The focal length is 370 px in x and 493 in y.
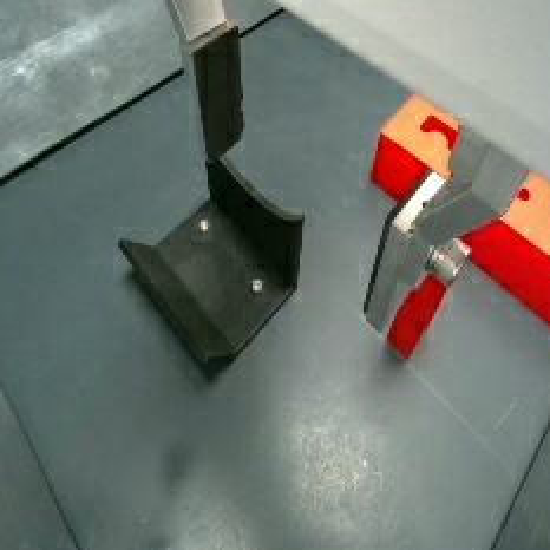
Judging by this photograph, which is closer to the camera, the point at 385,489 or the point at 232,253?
the point at 385,489

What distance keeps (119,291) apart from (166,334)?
59 millimetres

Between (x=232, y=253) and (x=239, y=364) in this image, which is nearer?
(x=239, y=364)

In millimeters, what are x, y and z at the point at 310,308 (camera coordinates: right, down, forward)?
(33, 23, 338)

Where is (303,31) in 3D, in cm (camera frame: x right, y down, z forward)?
(4.2, -27.2, 55.1)

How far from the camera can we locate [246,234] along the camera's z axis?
0.361 m

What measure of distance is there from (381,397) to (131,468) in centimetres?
20.0

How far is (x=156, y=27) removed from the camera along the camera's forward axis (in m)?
0.476

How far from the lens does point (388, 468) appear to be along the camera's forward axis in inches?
10.85

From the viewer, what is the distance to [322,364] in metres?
0.313

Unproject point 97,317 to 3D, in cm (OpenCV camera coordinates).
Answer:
(-15.8, 2.9, 32.9)

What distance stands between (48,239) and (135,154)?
11.7 cm

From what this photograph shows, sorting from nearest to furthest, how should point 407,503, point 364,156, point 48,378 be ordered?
point 407,503
point 48,378
point 364,156

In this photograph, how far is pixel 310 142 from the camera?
0.440m

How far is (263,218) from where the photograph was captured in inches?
12.66

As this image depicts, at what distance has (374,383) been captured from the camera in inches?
12.03

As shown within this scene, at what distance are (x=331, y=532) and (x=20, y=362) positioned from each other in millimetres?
273

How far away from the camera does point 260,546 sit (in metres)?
0.251

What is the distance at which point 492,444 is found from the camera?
28.4 centimetres

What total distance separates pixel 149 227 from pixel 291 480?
23.1cm

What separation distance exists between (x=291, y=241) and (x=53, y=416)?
21.7 cm

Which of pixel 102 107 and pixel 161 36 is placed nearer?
pixel 102 107

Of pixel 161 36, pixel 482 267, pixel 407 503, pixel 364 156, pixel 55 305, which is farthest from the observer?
pixel 161 36
